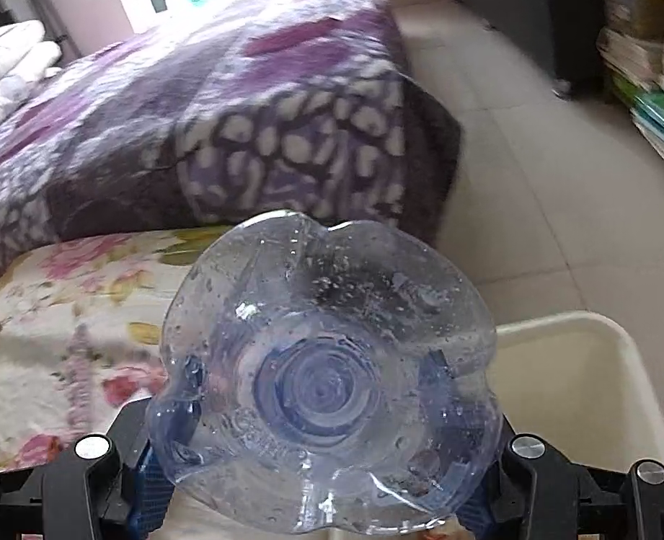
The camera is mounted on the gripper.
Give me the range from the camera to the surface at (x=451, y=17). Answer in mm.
1740 millimeters

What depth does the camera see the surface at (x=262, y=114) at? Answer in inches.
19.9 inches

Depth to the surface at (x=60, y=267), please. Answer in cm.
54.0 centimeters

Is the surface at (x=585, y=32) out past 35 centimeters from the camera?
Yep

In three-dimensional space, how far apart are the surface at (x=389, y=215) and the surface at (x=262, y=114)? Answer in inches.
7.6 inches

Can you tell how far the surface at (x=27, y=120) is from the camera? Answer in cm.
113.5 centimeters

